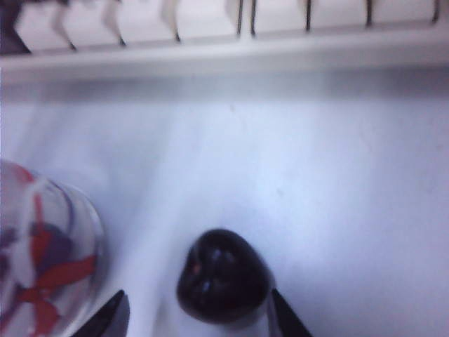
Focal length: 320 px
(1) Exercise: find the lateral displacement from the fingertips to the dark cherry at pixel (x=223, y=284).
Solution: From here, 0.3 in to the right.
(2) Measure how far the white keyboard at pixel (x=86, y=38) sits above or below the gripper's centerline in the wrist view.
Solution: You need 2.3 in up.
(3) How much farther forward along the tool axis is the white keyboard than the fingertips?
Solution: 2.9 in ahead.
(4) Determine the left-right offset of the white keyboard from the fingertips.
Solution: It's 1.9 in to the left.
